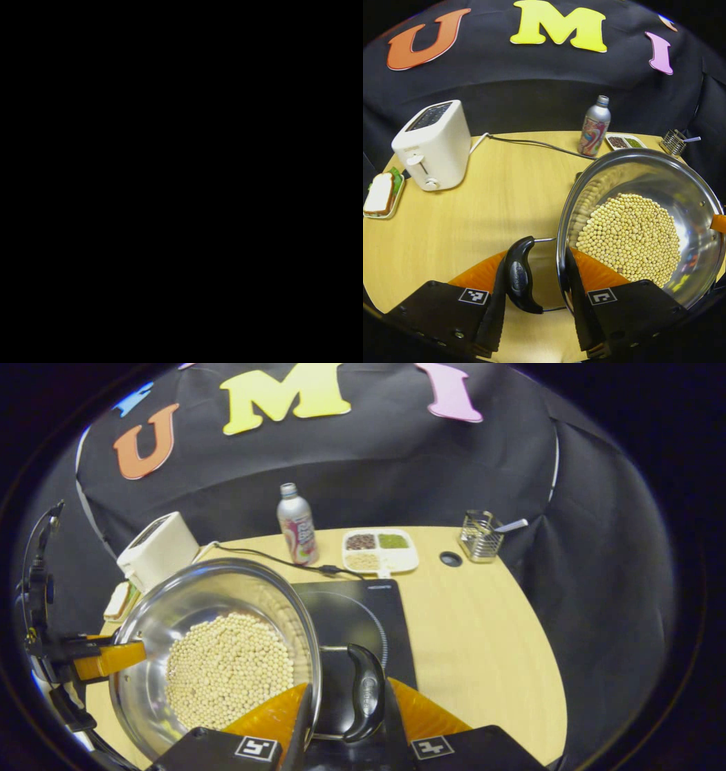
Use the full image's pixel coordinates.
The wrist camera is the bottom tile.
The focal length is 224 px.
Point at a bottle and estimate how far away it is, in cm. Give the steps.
Position in the image: (297, 525)
Opposite edges: (279, 529), (313, 521)
Span in pixels = √((313 − 279)² + (529 − 521)²) = 35 px
Real span ≈ 6.5 cm
Depth = focal length × real span ÷ span in pixels = 224 × 6.5 ÷ 35 = 41.6 cm
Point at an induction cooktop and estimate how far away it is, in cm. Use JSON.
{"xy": [358, 621], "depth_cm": 30.9}
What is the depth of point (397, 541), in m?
0.486
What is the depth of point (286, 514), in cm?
37.4
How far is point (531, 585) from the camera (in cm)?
63.3
